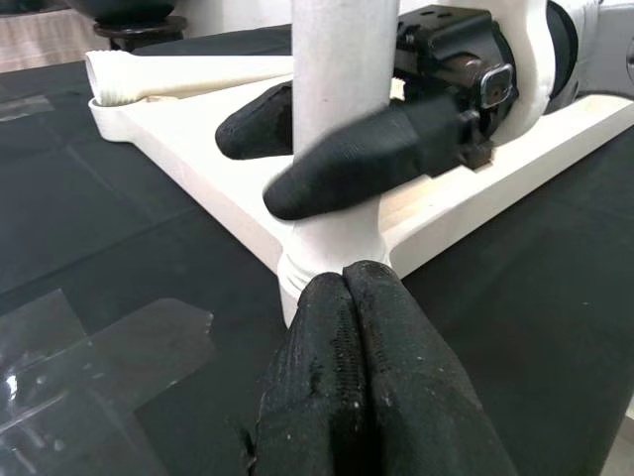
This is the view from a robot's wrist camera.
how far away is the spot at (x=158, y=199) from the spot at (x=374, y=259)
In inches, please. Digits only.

7.1

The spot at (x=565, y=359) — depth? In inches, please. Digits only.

7.0

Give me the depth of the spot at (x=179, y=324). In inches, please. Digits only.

7.5

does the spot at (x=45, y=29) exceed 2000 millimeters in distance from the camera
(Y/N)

N

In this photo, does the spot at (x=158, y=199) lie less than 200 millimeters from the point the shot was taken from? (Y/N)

N

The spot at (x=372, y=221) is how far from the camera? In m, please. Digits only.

0.151

